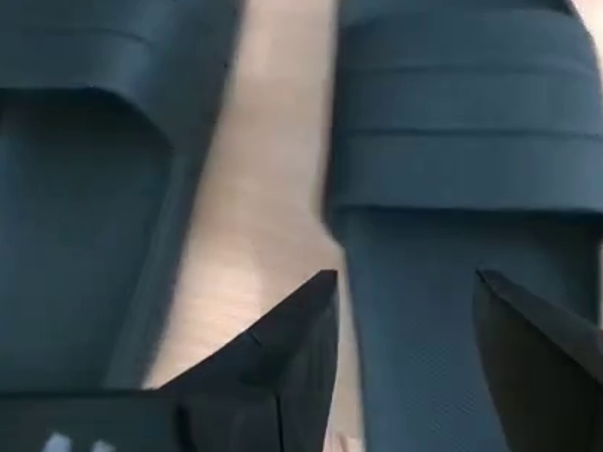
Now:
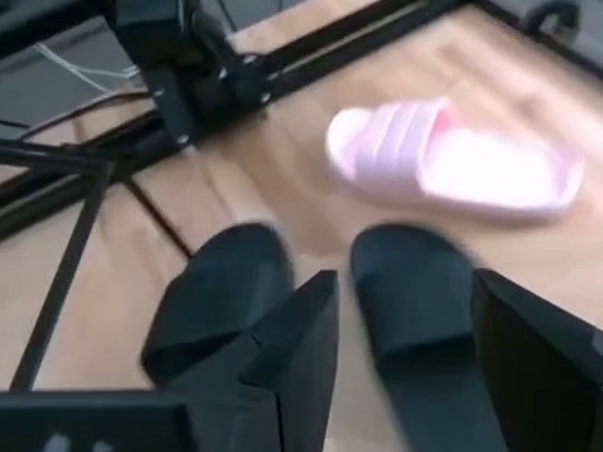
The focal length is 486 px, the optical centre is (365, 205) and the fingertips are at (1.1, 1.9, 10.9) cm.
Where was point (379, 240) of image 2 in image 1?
out of view
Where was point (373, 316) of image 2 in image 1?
[345, 116]
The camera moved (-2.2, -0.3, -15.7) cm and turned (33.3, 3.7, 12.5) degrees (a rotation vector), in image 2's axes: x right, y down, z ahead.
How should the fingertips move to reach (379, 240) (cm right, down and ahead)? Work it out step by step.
Same point in image 1: out of view, so can't triangulate
Depth ≈ 34.6 cm
Right of the camera = (x - centre x) * depth / focal length = (379 - 365) * 34.6 / 486 = 1.0 cm
Down from the camera = (y - centre y) * depth / focal length = (240 - 205) * 34.6 / 486 = 2.5 cm
Offset = (right, down, depth) - fingertips = (1.0, 2.5, 34.6) - (1.1, 1.9, 10.9) = (-0.1, 0.6, 23.7) cm
Is that point where the fingertips would close? no
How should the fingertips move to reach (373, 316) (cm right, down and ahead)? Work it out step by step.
Same point in image 1: (345, 116)
Lens distortion: small
Corrected for the turn = (345, 116) rotated by (-33.3, -3.7, -12.5) degrees = (323, 420)
Parallax in y = 420 - 316 = 104 px
Pixels from centre = 420 - 205 = 215 px
Depth = (focal length * move down - pixels from centre * move ahead) / parallax = (486 * (-0.3) - 215 * (-15.7)) / 104 = (-145.8 - (-3375.5)) / 104 = 3229.7 / 104 = 31.1 cm
Right of the camera = (x - centre x) * depth / focal length = (373 - 365) * 31.1 / 486 = 0.5 cm
Down from the camera = (y - centre y) * depth / focal length = (316 - 205) * 31.1 / 486 = 7.1 cm
Offset = (right, down, depth) - fingertips = (0.5, 7.1, 31.1) - (1.1, 1.9, 10.9) = (-0.6, 5.2, 20.2) cm
Is that point where the fingertips would close? no
